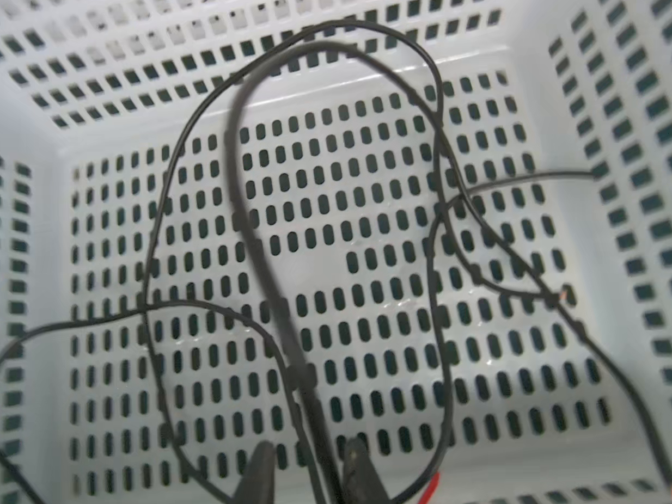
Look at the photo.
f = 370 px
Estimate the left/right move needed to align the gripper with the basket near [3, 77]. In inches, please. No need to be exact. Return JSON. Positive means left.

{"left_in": 6}

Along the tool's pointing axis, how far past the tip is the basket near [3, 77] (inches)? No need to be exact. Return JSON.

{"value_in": 5}

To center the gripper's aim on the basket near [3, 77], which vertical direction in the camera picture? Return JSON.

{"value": "up"}

